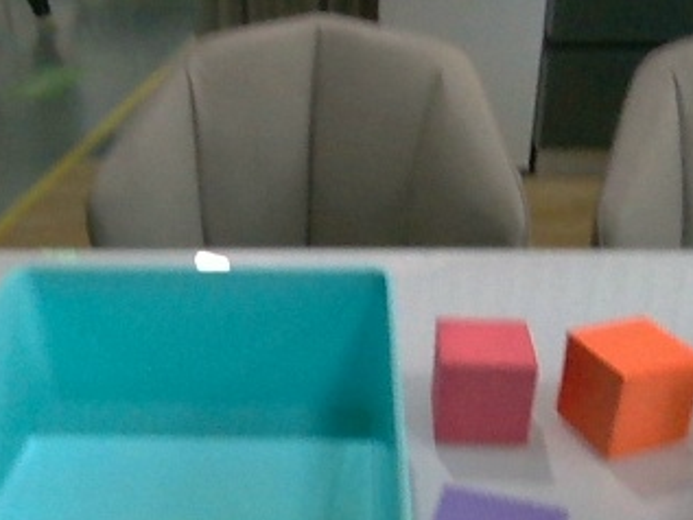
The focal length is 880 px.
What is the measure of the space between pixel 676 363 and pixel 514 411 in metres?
0.098

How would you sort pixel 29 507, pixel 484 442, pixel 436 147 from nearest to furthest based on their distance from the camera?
pixel 29 507, pixel 484 442, pixel 436 147

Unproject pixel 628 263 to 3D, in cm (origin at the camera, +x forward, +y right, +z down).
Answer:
(81.5, 25.8, 0.5)

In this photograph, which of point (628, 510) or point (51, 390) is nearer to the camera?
point (628, 510)

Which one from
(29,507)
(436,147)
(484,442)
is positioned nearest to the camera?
(29,507)

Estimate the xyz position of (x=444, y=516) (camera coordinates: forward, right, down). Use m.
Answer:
(0.389, 0.045, 0.117)

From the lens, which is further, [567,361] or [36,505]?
[567,361]

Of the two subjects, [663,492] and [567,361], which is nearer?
[663,492]

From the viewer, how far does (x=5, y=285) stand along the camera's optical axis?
0.523 m

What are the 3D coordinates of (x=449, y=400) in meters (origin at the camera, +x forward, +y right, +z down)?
(0.534, 0.063, 0.087)

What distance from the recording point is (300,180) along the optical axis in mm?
1034

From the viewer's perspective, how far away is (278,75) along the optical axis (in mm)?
1030

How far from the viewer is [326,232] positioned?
1.036 m

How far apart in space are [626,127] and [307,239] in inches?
14.84

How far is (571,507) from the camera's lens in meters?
0.495

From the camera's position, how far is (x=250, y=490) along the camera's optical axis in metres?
0.503

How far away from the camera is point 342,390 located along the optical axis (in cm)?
57.0

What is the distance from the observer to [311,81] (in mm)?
1032

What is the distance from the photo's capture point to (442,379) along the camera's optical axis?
527mm

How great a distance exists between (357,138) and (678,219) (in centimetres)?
36.9

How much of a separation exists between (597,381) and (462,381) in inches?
3.23

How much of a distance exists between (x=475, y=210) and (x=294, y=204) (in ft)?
0.732

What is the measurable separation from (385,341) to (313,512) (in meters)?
0.106
